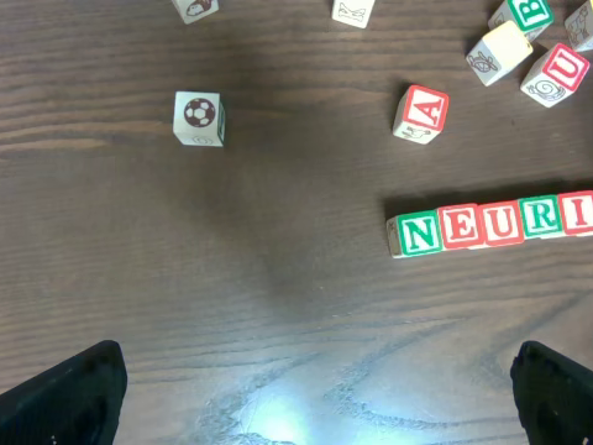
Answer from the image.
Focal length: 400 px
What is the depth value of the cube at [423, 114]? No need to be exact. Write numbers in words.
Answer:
twenty-eight centimetres
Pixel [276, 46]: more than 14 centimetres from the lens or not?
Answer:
yes
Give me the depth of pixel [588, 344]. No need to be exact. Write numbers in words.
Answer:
thirty centimetres
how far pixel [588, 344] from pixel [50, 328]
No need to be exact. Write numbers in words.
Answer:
forty centimetres
